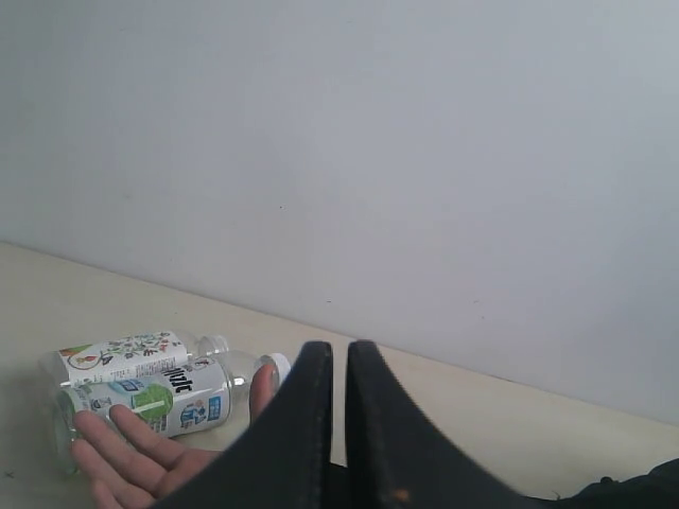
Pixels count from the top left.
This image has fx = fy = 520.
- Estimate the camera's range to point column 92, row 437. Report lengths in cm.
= 36.3
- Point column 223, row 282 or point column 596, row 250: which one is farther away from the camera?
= point column 223, row 282
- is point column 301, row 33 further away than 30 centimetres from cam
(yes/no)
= Yes
